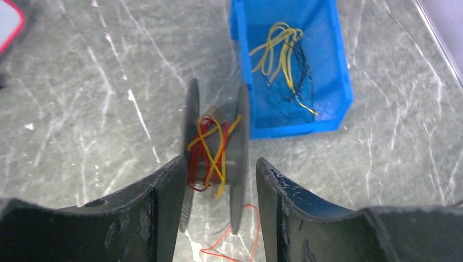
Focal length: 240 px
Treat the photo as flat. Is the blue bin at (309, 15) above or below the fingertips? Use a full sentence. The blue bin at (309, 15) appears above the fingertips in the photo.
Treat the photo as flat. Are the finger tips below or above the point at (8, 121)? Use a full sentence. The finger tips appear below the point at (8, 121) in the photo.
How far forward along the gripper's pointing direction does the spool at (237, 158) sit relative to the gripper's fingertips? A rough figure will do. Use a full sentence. The axial distance from the jaws to the spool at (237, 158) is 3 inches.
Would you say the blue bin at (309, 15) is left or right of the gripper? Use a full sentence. To line up with the blue bin at (309, 15), the gripper must shift right.
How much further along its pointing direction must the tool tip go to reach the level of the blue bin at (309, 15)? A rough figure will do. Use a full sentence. The remaining forward travel before the fingers are even with the blue bin at (309, 15) is 14 inches.
